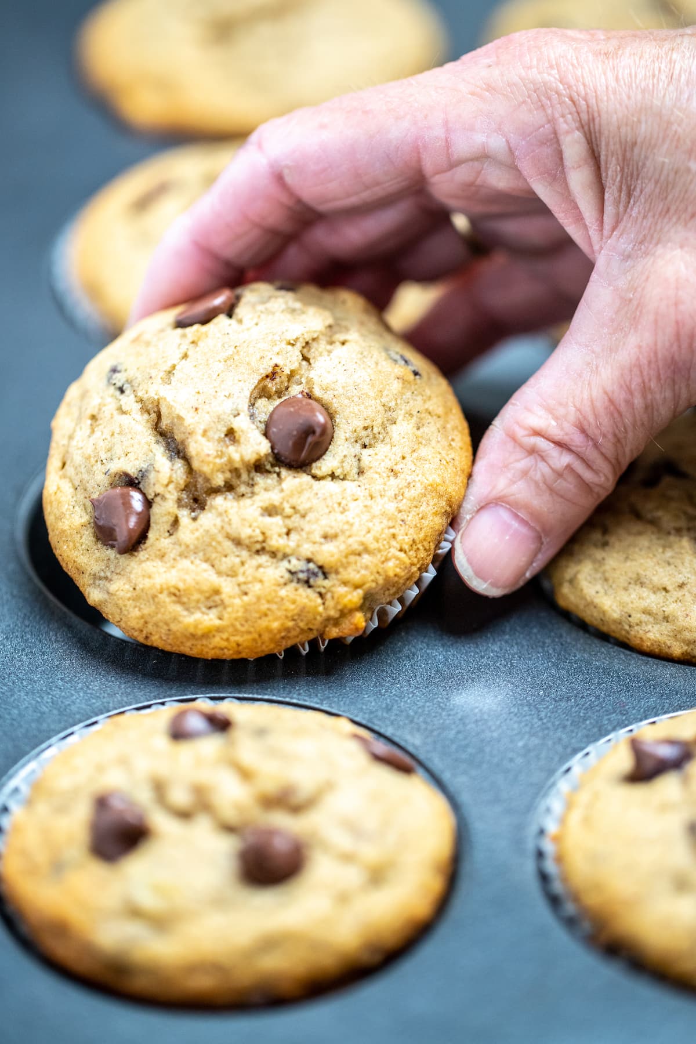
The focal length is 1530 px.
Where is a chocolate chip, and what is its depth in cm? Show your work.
Position in the image: (300, 430)
Opposite edges: (297, 467), (301, 391)
Size in pixels = √((301 − 297)² + (467 − 391)²) = 76 px
Physical size ≈ 1.2 cm
Distance = focal length × physical size / size in pixels = 1530 × 1.2 / 76 = 24.2 cm
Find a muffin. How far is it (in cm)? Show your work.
Position in the image: (254, 471)
Opposite edges: (50, 533), (460, 412)
Size in pixels = √((460 − 50)² + (533 − 412)²) = 427 px
Physical size ≈ 7.2 cm
Distance = focal length × physical size / size in pixels = 1530 × 7.2 / 427 = 25.8 cm
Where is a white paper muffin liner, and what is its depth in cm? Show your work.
Position in the image: (377, 614)
Opposite edges: (101, 630), (433, 579)
Size in pixels = √((433 − 101)² + (630 − 579)²) = 336 px
Physical size ≈ 5.9 cm
Distance = focal length × physical size / size in pixels = 1530 × 5.9 / 336 = 26.9 cm
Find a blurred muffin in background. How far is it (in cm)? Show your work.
Position in the image: (136, 224)
Opposite edges: (79, 293), (200, 143)
Size in pixels = √((200 − 79)² + (293 − 143)²) = 193 px
Physical size ≈ 4.7 cm
Distance = focal length × physical size / size in pixels = 1530 × 4.7 / 193 = 37.3 cm
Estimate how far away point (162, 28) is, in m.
0.433
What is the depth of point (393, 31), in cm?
44.1
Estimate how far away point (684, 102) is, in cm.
24.4
